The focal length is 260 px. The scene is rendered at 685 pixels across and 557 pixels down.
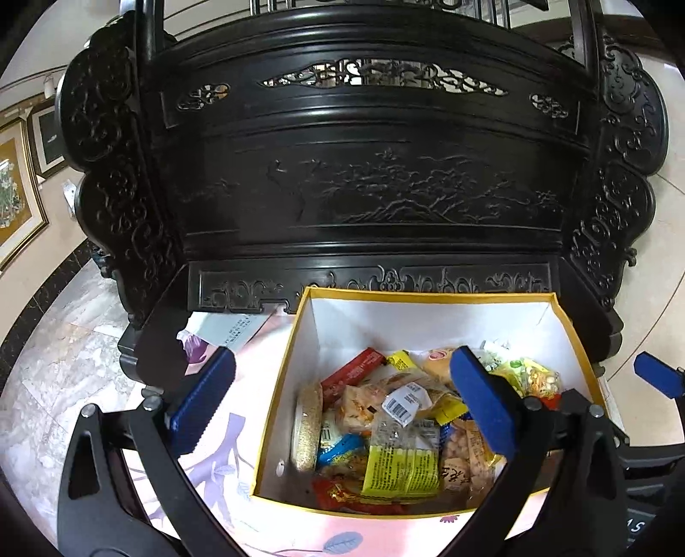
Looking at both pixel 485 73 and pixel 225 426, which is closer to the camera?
pixel 485 73

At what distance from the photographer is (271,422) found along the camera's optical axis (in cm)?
17.8

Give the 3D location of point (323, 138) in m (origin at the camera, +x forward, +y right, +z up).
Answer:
(0.266, -0.022, 0.149)

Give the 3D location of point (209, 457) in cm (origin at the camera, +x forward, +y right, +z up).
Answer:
(22.7, -16.1, -22.3)

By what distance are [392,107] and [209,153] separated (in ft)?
0.73

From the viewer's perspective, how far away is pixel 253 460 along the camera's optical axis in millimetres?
237

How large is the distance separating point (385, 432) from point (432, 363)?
11.2cm

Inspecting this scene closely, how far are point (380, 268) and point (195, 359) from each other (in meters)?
0.32

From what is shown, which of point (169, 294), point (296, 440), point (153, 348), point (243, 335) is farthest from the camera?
point (243, 335)

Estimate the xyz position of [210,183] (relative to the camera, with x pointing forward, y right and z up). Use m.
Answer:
(0.296, -0.171, 0.115)

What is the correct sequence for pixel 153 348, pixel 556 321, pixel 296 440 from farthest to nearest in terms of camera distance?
1. pixel 153 348
2. pixel 556 321
3. pixel 296 440

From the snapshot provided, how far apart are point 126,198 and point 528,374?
1.688 ft

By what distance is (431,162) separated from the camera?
278 millimetres

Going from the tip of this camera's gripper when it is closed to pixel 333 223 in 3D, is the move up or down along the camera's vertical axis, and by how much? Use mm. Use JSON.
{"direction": "up", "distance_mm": 97}

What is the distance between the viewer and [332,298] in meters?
0.30

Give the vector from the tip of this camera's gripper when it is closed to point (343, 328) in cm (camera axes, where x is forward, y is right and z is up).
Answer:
(20.3, 0.1, -3.7)

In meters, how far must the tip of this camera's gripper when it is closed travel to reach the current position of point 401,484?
0.16

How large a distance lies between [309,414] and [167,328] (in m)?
0.23

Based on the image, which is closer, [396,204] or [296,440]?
[296,440]

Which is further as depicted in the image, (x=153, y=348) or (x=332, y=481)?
(x=153, y=348)

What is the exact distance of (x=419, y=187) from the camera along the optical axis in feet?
0.98

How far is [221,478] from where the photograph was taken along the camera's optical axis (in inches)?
8.29

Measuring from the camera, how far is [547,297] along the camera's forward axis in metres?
0.26

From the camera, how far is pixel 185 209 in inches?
12.48

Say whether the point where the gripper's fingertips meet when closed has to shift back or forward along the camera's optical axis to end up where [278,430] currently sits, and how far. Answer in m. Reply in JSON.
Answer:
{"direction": "forward", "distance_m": 0.061}

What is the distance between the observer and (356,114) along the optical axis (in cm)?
24.8

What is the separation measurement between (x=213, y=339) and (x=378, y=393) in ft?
0.92
